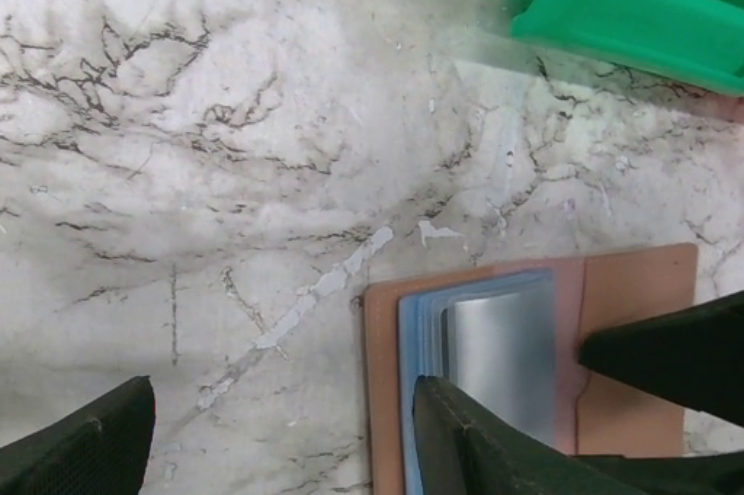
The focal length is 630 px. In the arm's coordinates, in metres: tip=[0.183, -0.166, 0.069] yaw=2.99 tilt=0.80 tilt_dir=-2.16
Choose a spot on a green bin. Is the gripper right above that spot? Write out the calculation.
Green bin: at (708, 19)
Where the gripper would land: (211, 338)
Error right in the picture ≈ 0.158 m
Error up in the picture ≈ 0.105 m
Picture right, in the arm's axes = (cos(yaw), sin(yaw)) = (cos(2.99), sin(2.99)) = (-0.989, 0.151)
Picture up, in the arm's axes = (-sin(yaw), cos(yaw)) = (-0.151, -0.989)
Move = error right × picture right + error up × picture up = 0.158 × (-0.989, 0.151) + 0.105 × (-0.151, -0.989) = (-0.172, -0.080) m
New position = tip + move = (0.183, -0.166) + (-0.172, -0.080) = (0.011, -0.246) m
Distance to move = √((-0.172)² + (-0.080)²) = 0.190 m
Lined up (within 0.02 m)? 0.190 ≥ 0.02, so no
